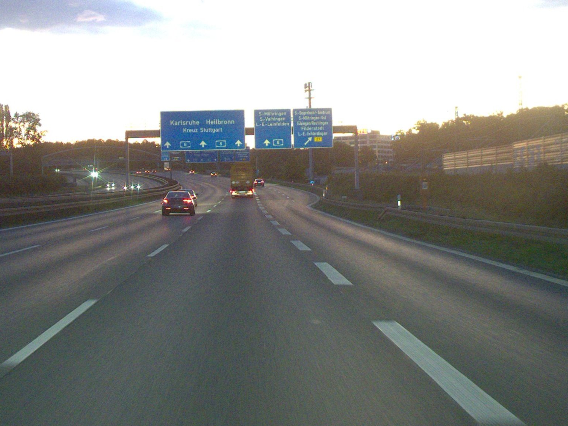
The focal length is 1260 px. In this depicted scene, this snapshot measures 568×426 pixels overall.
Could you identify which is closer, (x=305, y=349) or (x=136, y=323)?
(x=305, y=349)

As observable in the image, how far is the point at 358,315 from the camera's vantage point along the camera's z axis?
15.2 m

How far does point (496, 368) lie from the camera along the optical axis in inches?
428

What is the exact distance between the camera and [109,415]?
27.6 ft

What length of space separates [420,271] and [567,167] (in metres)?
57.3

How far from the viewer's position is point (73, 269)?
2357 centimetres

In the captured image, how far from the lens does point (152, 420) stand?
27.1 feet

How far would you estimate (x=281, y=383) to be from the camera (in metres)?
9.89

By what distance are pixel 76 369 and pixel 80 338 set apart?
2.21 meters

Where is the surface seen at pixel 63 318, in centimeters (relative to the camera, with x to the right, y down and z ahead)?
(-257, 122, 1464)

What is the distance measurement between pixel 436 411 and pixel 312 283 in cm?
1167

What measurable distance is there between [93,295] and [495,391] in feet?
30.3

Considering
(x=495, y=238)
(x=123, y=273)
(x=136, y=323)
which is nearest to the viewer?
(x=136, y=323)

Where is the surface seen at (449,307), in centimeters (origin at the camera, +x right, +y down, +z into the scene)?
(212, 121, 1631)

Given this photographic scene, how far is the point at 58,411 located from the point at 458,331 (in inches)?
241

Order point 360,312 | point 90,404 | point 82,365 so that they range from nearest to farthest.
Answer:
point 90,404 → point 82,365 → point 360,312

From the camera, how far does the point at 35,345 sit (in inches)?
479

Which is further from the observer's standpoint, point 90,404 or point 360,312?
point 360,312

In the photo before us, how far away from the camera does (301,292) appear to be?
18.5 metres

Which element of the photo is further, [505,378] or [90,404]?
[505,378]

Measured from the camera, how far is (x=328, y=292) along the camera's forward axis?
18621mm

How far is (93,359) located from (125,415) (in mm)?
2867

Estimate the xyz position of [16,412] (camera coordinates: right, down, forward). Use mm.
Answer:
(-1817, 1345, 8530)
